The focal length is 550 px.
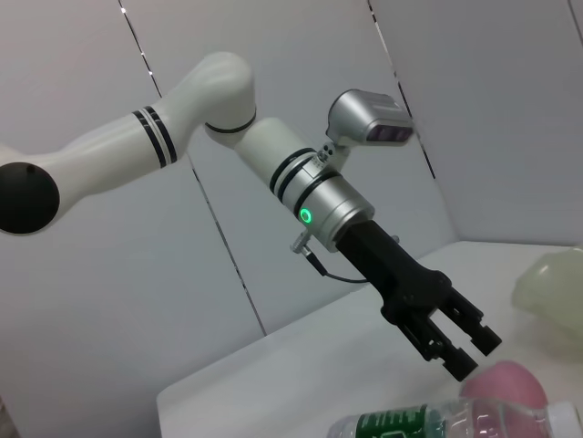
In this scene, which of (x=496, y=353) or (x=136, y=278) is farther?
(x=136, y=278)

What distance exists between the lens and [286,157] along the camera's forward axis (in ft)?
1.829

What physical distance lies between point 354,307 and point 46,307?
1.592 feet

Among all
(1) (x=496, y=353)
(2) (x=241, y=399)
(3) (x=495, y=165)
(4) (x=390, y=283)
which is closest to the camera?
(4) (x=390, y=283)

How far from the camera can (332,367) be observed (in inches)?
27.88

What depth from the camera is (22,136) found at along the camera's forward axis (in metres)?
0.838

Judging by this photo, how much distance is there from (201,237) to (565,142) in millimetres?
560

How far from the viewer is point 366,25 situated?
98.4cm

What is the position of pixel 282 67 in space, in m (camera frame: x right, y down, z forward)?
(-0.026, -0.260, 0.946)

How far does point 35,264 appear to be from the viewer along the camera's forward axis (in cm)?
85.0

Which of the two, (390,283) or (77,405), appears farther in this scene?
(77,405)

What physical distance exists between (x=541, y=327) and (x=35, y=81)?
0.771m

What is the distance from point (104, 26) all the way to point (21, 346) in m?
0.506

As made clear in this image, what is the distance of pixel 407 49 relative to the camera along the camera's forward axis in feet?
3.076

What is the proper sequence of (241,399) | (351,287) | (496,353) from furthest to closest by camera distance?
(351,287) > (241,399) > (496,353)

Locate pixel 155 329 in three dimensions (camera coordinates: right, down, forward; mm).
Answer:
(-232, 179, 904)

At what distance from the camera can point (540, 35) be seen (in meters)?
0.680

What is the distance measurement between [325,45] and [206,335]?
1.768 ft

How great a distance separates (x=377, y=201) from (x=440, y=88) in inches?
8.71

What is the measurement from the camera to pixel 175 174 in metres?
0.907

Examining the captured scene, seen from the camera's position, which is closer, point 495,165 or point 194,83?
point 194,83

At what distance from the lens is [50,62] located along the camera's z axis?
84.6 centimetres

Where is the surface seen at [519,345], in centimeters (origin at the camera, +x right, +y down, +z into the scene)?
(22.8, 12.8, 57.1)
